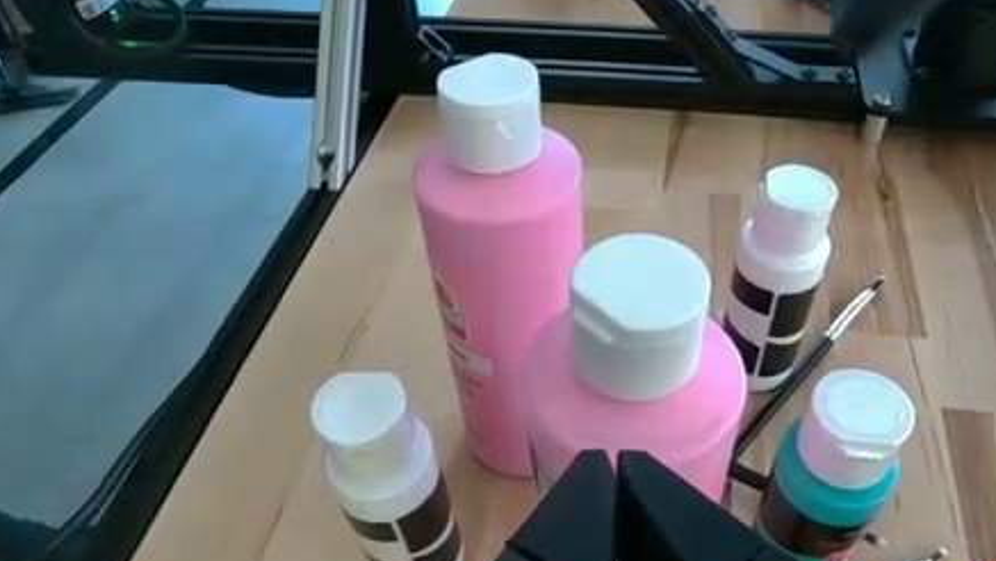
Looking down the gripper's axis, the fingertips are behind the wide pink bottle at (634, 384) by 4 centimetres.
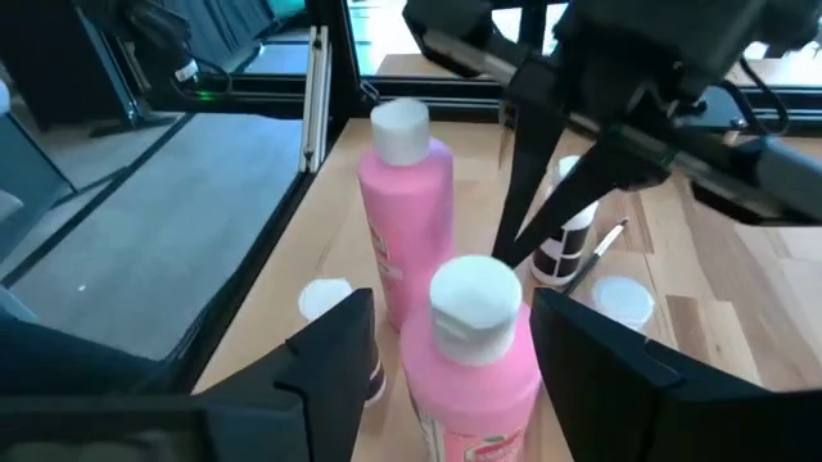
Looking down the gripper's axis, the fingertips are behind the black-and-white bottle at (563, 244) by 17 centimetres.
